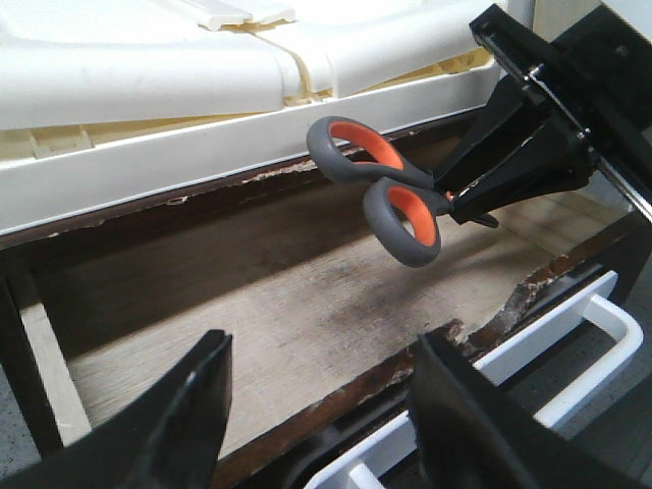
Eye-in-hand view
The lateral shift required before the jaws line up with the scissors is 3.8cm to the right.
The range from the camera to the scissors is 23.2cm.
